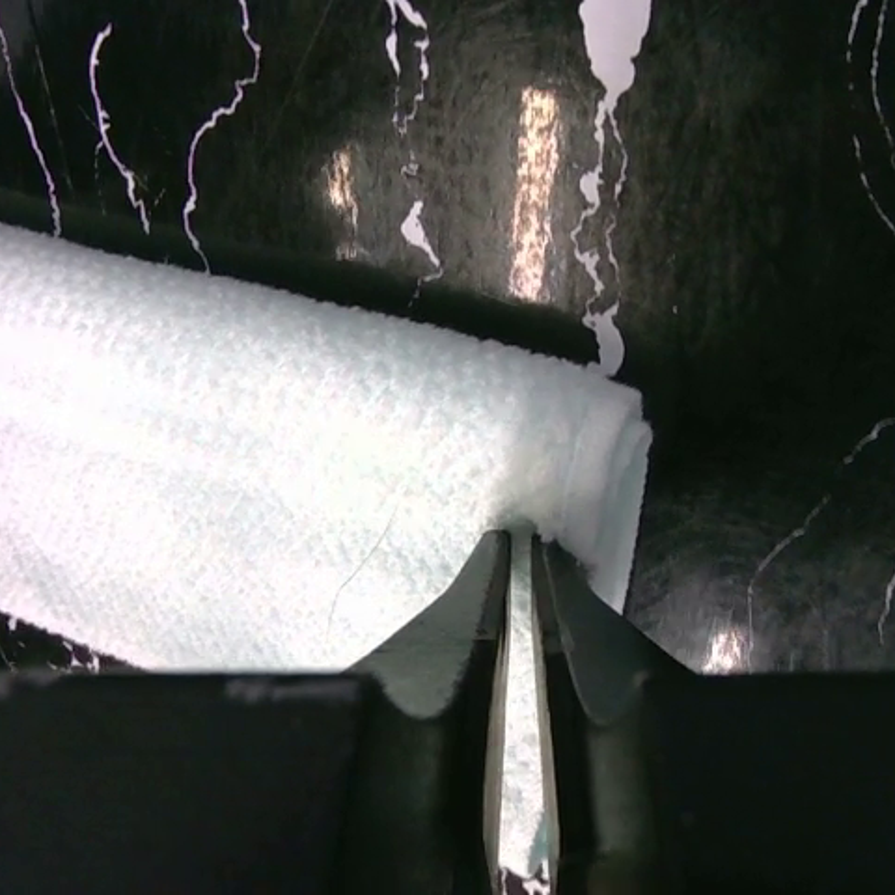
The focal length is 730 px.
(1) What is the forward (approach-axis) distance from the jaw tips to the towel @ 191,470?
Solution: 2.7 cm
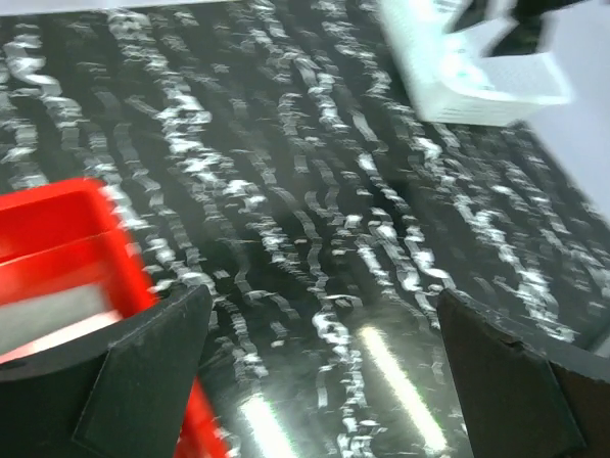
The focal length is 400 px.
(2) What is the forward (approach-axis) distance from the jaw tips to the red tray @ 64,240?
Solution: 16.7 cm
